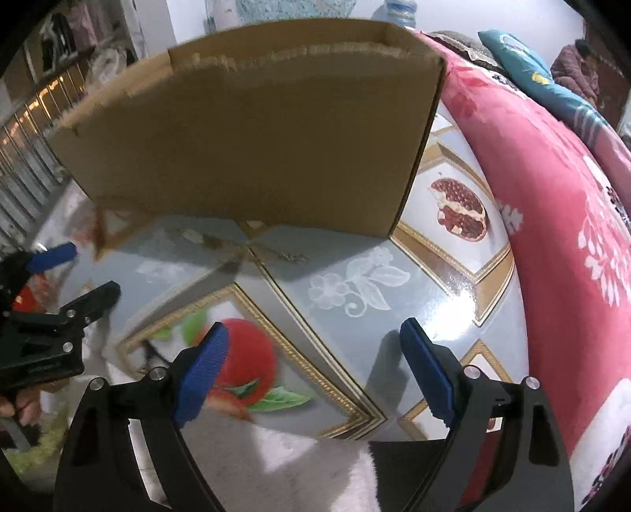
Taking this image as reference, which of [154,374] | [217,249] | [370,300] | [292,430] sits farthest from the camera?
[217,249]

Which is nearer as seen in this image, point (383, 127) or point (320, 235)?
point (383, 127)

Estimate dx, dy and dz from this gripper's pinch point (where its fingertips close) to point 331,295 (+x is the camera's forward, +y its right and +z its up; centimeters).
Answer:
(0.4, 0.9, 1.7)

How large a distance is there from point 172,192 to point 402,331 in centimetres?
16.9

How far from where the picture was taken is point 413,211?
0.522 feet

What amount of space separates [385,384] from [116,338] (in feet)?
0.588

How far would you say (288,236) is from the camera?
0.508 ft

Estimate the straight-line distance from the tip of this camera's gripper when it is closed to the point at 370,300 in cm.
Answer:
3.4

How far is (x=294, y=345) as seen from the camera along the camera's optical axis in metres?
0.120

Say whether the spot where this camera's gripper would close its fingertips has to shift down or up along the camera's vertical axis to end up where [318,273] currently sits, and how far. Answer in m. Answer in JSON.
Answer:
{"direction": "up", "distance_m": 0.029}

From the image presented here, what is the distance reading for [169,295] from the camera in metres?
0.137

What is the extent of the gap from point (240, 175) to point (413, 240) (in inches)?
4.43

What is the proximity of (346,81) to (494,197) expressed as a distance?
24.4cm

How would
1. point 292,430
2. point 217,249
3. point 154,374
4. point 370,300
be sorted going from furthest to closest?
point 217,249
point 370,300
point 292,430
point 154,374

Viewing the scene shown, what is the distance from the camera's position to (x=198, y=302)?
0.134m

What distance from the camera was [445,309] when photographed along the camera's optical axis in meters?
0.124

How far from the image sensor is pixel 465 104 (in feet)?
0.846

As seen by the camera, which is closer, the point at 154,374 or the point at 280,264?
the point at 154,374

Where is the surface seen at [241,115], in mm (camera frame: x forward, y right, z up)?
(87, -30, 61)

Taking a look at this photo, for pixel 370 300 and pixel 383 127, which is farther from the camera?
pixel 370 300

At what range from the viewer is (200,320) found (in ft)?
0.422

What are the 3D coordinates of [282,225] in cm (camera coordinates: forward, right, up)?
(15.9, -2.0, 2.3)

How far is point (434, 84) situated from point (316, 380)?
5.45 inches

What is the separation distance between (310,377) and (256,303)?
5.0 cm

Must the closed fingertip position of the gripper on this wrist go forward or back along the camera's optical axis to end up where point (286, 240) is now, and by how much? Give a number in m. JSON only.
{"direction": "forward", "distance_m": 0.024}

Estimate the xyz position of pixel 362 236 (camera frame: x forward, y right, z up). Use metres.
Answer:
(0.152, 0.032, 0.015)

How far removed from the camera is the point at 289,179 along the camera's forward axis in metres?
0.120
